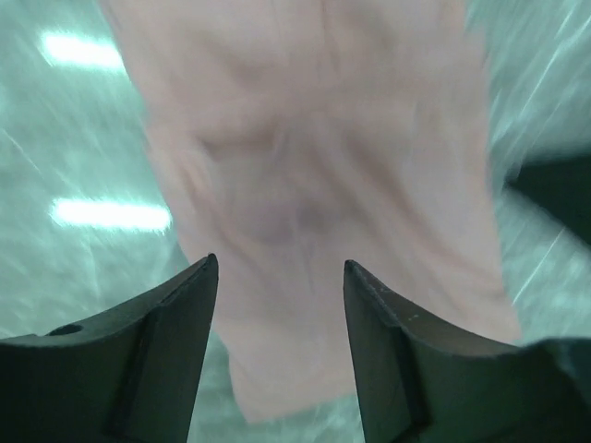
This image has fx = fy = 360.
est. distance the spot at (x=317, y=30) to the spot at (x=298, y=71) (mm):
27
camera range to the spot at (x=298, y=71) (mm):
209
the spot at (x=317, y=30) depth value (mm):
210
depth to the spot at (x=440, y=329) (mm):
80
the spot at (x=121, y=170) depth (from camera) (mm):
222
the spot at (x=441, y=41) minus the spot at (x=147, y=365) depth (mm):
145
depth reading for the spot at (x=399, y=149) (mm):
234
